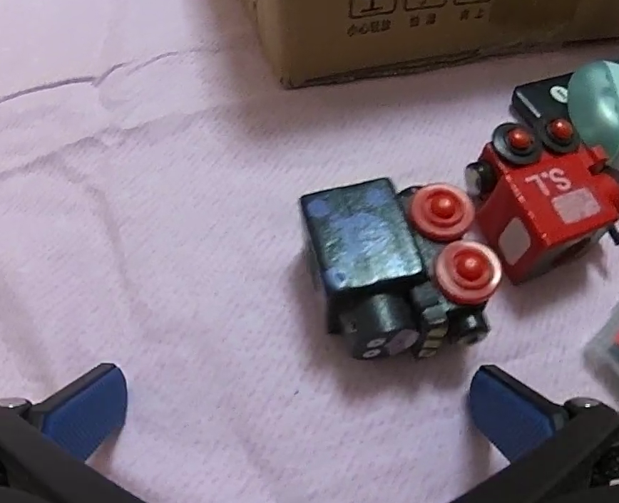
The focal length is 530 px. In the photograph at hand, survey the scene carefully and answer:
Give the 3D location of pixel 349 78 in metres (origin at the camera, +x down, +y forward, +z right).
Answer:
(-0.075, 0.223, 0.017)

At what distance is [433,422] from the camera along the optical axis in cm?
14.6

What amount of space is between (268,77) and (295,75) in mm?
17

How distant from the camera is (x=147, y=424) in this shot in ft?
0.47

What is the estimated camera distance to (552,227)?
152 mm

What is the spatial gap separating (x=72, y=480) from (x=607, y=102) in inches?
8.36

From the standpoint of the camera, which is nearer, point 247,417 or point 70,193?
point 247,417

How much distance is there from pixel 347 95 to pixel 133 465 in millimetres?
165

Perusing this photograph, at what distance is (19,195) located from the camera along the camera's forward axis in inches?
7.36

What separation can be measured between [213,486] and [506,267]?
11.6cm

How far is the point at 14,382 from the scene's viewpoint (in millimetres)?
147

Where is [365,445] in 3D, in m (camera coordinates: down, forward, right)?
(0.055, 0.143, 0.016)

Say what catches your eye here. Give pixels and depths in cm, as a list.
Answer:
- black train [381, 264]: 14.2 cm
- pink cloth [56, 122]: 20.9 cm
- cardboard box [448, 1]: 20.1 cm

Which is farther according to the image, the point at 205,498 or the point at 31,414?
the point at 205,498

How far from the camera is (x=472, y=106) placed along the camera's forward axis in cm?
21.9

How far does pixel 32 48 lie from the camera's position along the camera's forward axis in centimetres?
24.1

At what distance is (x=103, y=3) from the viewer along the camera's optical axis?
0.858 ft

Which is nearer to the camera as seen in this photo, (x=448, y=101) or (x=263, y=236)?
(x=263, y=236)
